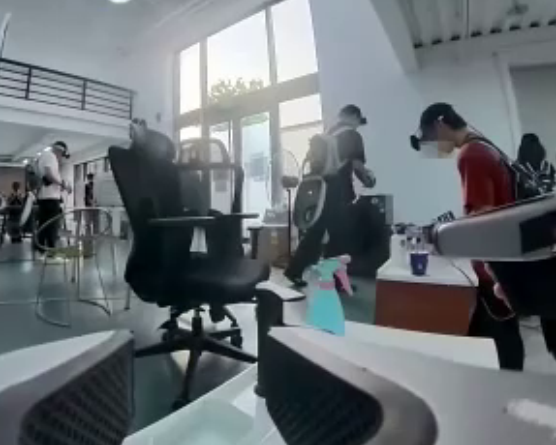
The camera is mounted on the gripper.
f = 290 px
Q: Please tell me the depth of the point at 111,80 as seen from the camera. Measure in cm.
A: 540.9 centimetres
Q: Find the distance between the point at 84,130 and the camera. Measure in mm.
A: 4652 millimetres
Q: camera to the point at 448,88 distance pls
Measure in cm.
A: 326.8 centimetres
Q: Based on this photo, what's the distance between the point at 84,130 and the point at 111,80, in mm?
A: 1662 millimetres
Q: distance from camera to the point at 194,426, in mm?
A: 346 millimetres
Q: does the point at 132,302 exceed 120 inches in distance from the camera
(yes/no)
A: No
